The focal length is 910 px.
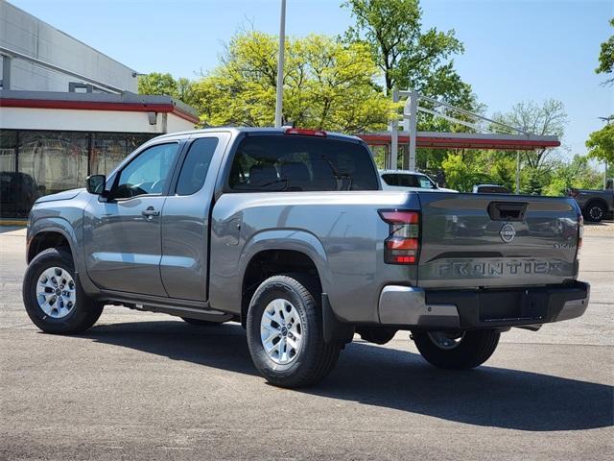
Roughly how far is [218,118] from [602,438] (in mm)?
34386

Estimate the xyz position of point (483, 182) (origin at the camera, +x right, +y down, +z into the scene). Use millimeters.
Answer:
(12601, -3399, 64875)

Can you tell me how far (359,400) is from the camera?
20.3ft

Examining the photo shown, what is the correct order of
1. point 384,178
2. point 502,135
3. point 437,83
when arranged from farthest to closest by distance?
point 437,83 > point 502,135 > point 384,178

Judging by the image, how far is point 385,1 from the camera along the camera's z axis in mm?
71250

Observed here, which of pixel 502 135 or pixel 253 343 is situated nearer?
pixel 253 343

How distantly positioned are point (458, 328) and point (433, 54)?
68.8 metres

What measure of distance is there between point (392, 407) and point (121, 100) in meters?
25.6

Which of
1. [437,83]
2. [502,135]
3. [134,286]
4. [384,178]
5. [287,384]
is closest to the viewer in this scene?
[287,384]

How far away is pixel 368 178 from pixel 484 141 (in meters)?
45.2

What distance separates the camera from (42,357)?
24.2ft

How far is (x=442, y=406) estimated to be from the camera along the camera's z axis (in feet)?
19.9

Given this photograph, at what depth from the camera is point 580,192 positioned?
3919 cm

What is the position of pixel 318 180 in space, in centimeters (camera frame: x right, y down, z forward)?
(10, -43, 768)

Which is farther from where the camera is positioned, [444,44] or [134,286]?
[444,44]

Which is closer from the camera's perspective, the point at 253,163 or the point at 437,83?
the point at 253,163

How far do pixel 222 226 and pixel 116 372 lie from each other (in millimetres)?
1363

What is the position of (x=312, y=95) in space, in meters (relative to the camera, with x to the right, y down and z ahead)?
(0.22, -5.62, 37.81)

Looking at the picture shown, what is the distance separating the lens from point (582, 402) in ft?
20.5

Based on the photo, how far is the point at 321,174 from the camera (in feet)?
25.3

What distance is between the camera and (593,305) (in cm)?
1198

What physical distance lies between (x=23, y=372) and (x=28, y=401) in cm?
99

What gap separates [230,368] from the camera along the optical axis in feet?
23.6
